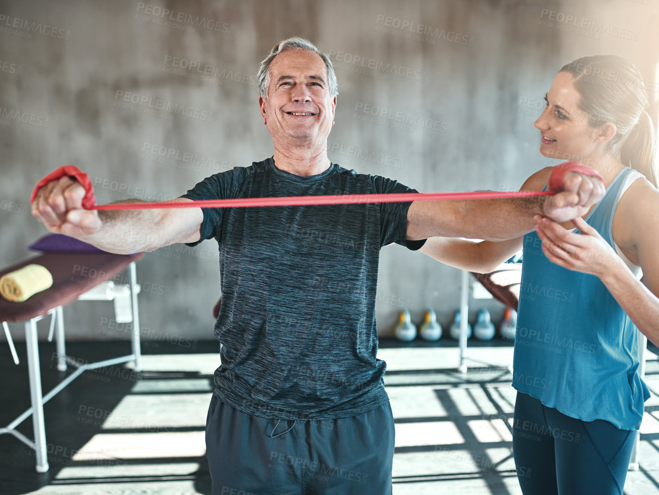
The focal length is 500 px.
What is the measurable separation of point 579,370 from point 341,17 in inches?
132

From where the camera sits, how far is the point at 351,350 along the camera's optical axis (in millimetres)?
1098

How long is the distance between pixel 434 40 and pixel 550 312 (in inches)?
125

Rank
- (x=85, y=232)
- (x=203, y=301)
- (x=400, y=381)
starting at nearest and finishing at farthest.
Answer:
1. (x=85, y=232)
2. (x=400, y=381)
3. (x=203, y=301)

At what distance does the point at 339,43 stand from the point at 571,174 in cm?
326

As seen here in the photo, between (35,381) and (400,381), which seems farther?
(400,381)

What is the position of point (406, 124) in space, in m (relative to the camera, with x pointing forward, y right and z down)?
(3.96, 0.61, -0.97)

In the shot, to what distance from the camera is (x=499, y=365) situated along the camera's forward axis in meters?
3.53

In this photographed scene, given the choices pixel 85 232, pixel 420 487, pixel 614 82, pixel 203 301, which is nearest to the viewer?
pixel 85 232

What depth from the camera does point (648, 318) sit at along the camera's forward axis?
40.0 inches

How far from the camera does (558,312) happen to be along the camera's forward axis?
48.1 inches

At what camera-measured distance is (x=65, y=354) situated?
3.56 meters

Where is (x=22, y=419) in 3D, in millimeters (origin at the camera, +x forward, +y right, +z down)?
(2592, -1581, 887)

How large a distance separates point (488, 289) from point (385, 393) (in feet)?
4.95

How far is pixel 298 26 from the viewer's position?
12.4ft

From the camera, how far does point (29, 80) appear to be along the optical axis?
12.2 ft

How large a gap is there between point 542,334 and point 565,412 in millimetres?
188

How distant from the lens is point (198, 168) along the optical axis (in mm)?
3880

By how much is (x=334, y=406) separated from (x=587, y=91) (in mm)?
948

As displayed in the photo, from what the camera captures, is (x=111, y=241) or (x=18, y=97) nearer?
(x=111, y=241)

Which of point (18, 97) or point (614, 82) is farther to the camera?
point (18, 97)

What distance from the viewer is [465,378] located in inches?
132

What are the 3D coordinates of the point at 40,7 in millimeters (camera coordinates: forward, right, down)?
(3656, -2106, -1741)
